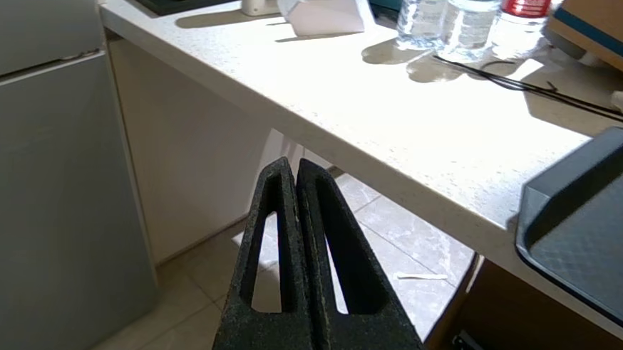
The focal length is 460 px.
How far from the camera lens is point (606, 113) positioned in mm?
601

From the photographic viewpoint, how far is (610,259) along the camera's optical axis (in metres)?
0.406

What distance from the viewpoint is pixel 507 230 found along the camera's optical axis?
1.390 ft

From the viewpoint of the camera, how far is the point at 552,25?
2.146 feet

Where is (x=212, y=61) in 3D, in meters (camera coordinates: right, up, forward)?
(-0.148, 0.168, 0.671)

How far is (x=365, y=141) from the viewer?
1.711ft

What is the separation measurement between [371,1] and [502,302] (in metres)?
0.802

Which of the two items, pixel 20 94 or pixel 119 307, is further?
pixel 119 307

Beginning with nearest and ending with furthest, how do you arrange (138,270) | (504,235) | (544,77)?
(504,235) < (544,77) < (138,270)

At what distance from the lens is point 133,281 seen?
116.3 centimetres

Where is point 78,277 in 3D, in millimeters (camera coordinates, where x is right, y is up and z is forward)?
(-550, -242, 1012)

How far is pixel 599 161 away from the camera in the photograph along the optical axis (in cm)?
47.4

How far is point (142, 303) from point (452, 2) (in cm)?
105.8

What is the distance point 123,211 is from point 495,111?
2.641 ft

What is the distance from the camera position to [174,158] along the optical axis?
118.2 centimetres

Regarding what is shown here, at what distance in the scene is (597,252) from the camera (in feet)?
1.348

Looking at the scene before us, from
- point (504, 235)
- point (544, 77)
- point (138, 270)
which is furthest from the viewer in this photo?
point (138, 270)

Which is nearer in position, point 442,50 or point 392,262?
point 442,50

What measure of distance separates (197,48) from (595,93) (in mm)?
558

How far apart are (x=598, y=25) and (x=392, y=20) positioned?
1.077 ft

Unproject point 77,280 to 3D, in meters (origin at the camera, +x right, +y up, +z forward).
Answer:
(-0.553, -0.249, 1.014)

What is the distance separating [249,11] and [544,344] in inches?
41.63
